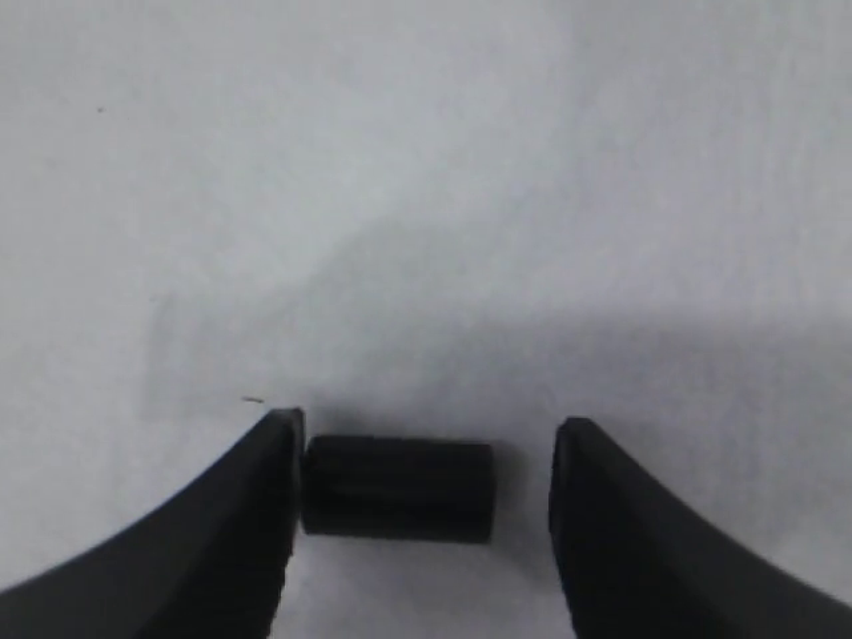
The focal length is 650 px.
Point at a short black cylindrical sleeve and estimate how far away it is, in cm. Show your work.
Position in the image: (398, 490)
Endpoints: (302, 483), (495, 493)
Size in pixels = √((495 − 302)² + (493 − 483)²) = 193 px
Physical size ≈ 3.3 cm
Depth = focal length × physical size ÷ size in pixels = 650 × 3.3 ÷ 193 = 11.1 cm
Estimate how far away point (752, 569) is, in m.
0.070
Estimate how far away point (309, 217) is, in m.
0.123
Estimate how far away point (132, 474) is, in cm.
12.5
